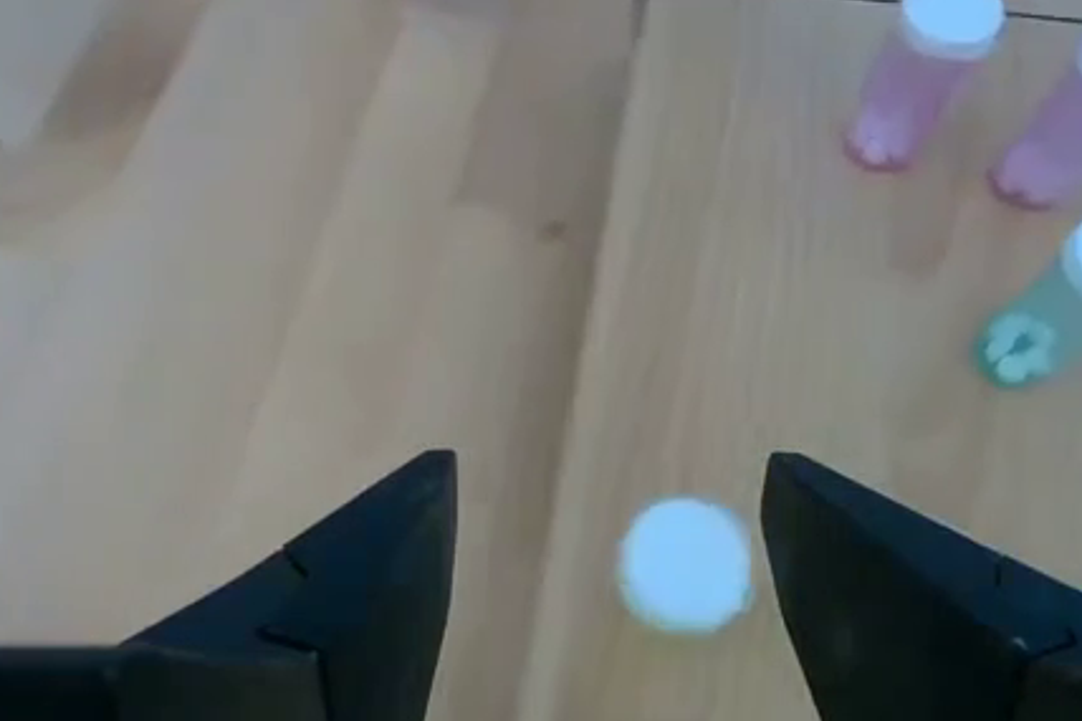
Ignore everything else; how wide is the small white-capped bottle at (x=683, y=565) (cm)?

Probably around 2.7 centimeters.

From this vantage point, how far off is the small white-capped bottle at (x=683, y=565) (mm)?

Depth: 168 millimeters.

